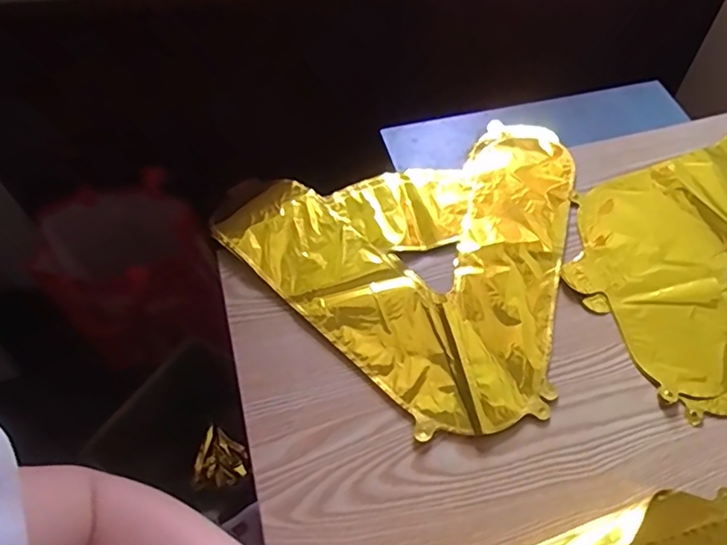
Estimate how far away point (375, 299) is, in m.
0.579
